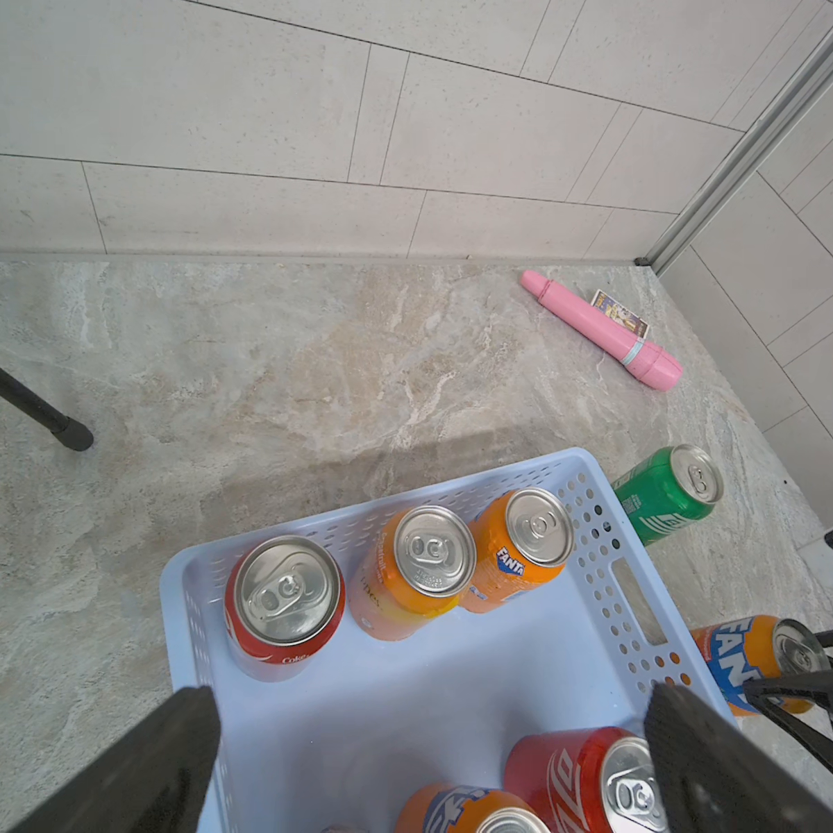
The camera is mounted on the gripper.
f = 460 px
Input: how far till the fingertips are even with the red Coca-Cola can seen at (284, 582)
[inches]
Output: about 4.8 inches
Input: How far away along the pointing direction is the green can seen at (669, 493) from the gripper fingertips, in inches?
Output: about 10.2 inches
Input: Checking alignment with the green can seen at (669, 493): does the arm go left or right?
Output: right
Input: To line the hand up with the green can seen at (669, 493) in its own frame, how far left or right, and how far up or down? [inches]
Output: right by 7.6 inches, then down by 4.8 inches
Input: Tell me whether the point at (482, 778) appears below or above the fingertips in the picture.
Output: below
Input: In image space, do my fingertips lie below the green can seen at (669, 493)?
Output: yes
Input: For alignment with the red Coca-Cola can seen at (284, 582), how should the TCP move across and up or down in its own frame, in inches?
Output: left by 3.1 inches, then down by 3.3 inches
